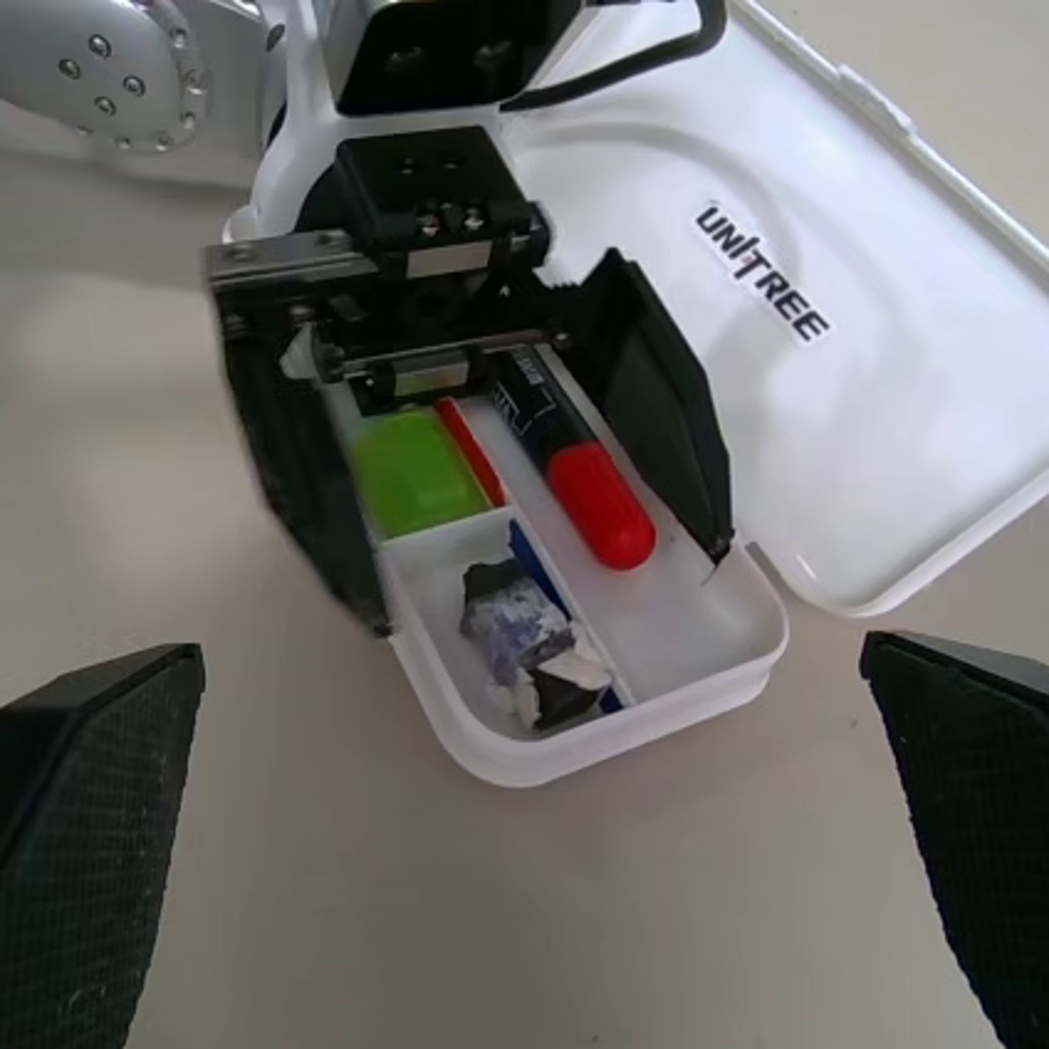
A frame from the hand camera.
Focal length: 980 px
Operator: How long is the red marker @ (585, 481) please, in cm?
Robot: Around 6.6 cm long.
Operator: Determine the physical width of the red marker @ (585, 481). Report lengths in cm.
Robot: 1.6 cm
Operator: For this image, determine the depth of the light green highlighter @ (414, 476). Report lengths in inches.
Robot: About 9.5 in.
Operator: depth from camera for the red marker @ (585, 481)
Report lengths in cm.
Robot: Roughly 24.5 cm from the viewpoint.
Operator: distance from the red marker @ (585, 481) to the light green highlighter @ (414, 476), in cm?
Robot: Straight line: 4.3 cm.
